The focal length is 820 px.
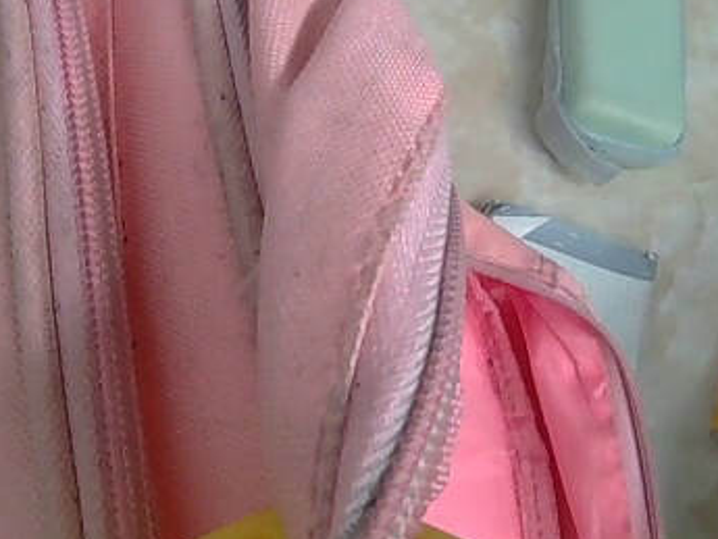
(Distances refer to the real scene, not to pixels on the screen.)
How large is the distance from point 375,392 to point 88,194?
62mm

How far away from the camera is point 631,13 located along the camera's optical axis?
460 millimetres

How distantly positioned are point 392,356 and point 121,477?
5.1cm

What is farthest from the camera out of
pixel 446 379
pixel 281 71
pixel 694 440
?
pixel 694 440

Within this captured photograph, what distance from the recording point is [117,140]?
0.121 metres

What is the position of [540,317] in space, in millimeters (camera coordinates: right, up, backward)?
(66, -18, -304)

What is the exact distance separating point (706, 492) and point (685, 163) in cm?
18.8

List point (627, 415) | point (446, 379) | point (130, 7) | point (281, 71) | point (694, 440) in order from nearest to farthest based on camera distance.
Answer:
1. point (446, 379)
2. point (281, 71)
3. point (130, 7)
4. point (627, 415)
5. point (694, 440)

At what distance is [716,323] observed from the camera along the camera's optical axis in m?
0.439

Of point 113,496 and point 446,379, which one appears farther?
point 113,496

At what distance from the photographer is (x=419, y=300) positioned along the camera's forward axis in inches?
2.98

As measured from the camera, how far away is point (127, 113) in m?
0.120

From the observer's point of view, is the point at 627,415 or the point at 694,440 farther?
the point at 694,440

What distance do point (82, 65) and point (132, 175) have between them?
0.019 metres

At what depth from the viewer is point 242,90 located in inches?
4.23

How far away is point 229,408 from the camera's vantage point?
10.3cm

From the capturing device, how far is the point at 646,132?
0.435m

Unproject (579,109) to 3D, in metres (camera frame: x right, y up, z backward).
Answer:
(0.115, 0.084, -0.430)

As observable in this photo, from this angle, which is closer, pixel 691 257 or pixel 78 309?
pixel 78 309

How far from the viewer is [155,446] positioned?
0.110 m

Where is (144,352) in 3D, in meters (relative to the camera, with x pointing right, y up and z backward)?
(-0.030, -0.012, -0.113)

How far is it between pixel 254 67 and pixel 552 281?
21.3cm

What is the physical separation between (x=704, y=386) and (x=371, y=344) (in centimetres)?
39.4
